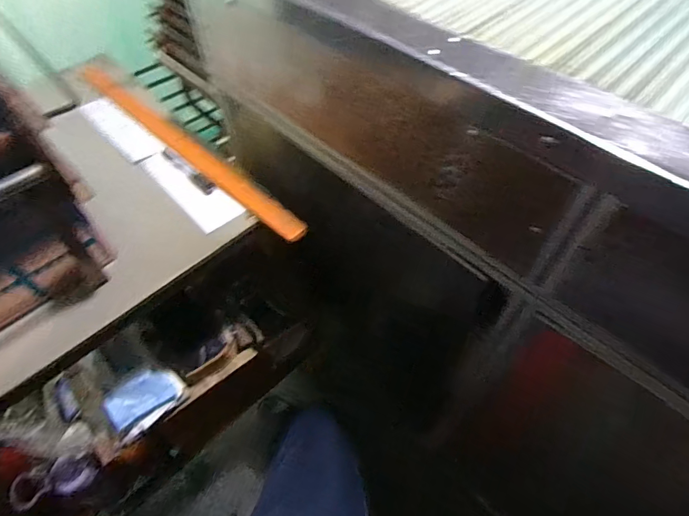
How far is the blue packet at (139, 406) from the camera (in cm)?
63.5
